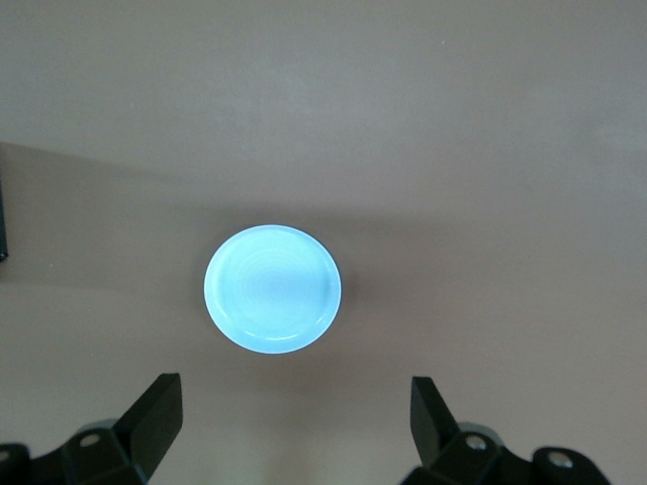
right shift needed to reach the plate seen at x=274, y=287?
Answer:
nope
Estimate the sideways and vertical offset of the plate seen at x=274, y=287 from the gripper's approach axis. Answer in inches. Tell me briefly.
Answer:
It's 2.3 inches to the left and 1.8 inches down.
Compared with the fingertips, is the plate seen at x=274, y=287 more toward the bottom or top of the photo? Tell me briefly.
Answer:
The plate seen at x=274, y=287 is nearer the top of the photo than the fingertips.
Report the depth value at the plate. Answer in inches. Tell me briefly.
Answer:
About 21.6 inches from the camera.
